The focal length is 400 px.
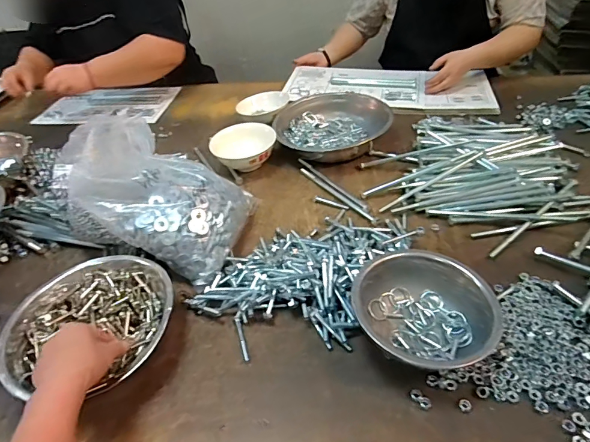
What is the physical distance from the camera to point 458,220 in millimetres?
707

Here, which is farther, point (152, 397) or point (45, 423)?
point (152, 397)

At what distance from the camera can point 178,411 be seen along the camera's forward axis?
487 mm

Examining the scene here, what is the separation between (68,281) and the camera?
23.95 inches

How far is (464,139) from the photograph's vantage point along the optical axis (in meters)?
0.866

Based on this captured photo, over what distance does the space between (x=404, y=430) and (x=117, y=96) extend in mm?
1247

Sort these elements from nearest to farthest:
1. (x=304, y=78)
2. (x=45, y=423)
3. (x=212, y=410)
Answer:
(x=45, y=423), (x=212, y=410), (x=304, y=78)

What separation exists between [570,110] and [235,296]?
3.041ft

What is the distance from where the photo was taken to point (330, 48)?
4.593ft

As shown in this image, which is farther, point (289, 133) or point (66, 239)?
point (289, 133)

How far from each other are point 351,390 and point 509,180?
481 mm

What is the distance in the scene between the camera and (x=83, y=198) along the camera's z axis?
1.935 feet

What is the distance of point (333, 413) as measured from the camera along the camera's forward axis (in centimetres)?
47.6

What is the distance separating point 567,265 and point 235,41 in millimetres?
1950

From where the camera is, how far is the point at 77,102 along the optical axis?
126.7 cm

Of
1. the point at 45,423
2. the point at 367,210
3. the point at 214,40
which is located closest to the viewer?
the point at 45,423

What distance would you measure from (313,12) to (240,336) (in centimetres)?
175.5

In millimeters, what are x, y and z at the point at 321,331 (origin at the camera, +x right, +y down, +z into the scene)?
(37, 152, 552)

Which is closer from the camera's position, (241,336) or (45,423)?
(45,423)

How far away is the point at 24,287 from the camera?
0.682 meters

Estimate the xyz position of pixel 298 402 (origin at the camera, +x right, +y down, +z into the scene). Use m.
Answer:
(0.005, 0.221, 0.489)

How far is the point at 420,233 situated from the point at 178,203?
1.323 feet

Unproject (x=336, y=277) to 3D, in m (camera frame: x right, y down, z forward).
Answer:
(0.059, 0.081, 0.574)
